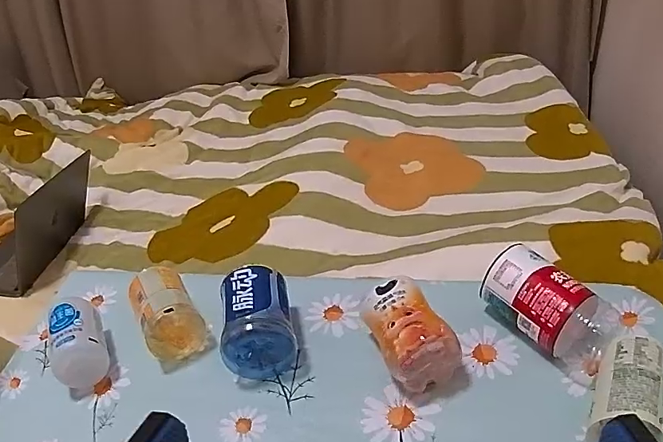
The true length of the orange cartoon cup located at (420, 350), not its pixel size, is 96 mm.
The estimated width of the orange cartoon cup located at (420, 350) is 54 mm.
